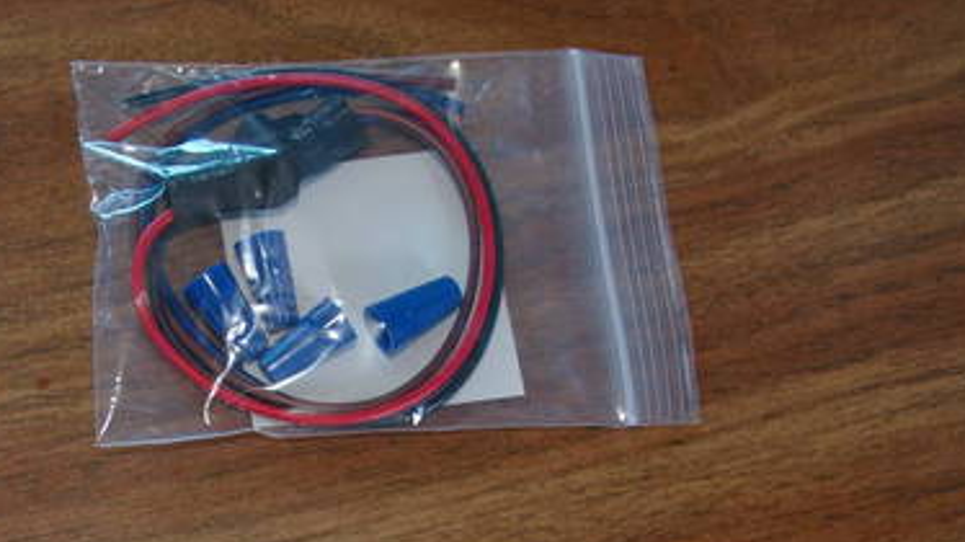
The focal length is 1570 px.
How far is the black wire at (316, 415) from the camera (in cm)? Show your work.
Opposite edges: (131, 259), (502, 259)
Actual size ~ 6.9 cm
Size in pixels = 502 - 131 = 371 px
Depth = focal length * actual size / size in pixels = 1570 * 6.9 / 371 = 29.2 cm
